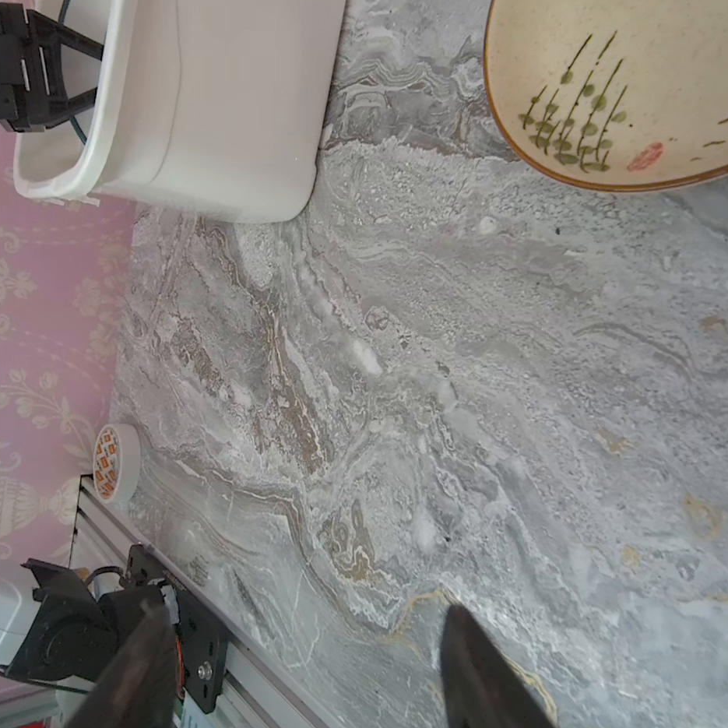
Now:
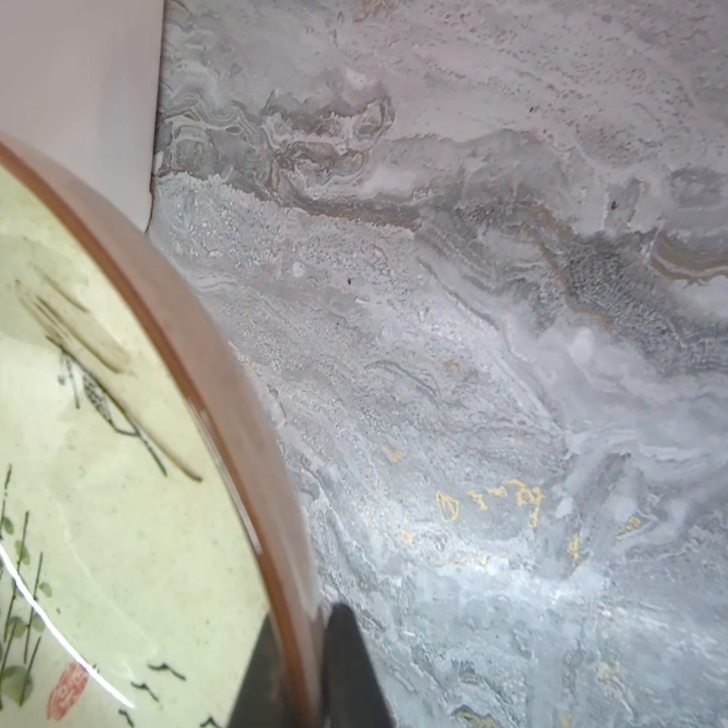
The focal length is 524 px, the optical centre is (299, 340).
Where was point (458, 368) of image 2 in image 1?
[726, 326]
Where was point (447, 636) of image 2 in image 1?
[694, 706]
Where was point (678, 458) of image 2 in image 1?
out of view
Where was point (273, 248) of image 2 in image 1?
[456, 205]
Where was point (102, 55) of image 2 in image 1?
[287, 16]
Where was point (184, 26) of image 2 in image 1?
out of view
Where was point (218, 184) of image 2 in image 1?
[393, 146]
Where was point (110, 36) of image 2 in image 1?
[297, 0]
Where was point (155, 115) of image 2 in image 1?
[328, 88]
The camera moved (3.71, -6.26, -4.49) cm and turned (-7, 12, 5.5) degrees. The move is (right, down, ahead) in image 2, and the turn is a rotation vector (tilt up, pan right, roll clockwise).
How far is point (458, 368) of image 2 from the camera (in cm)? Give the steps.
In image 1: (726, 326)
Lens distortion: small
With the camera's turn undone = (726, 326) rotated by (7, -12, -5.5) degrees = (567, 236)
Parallax in y = 236 - 368 = -132 px
Pixels from centre = 236 - 340 = -104 px
Depth = (focal length * move down - pixels from centre * move ahead) / parallax = (524 * (-6.26) - (-104) * (-4.49)) / (-132) = (-3280.24 - 466.96) / (-132) = -3747.2 / (-132) = 28.4 cm
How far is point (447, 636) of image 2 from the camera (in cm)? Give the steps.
In image 1: (694, 706)
Lens distortion: small, but non-square pixels can throw off triangulation
Depth by eye: about 30.0 cm
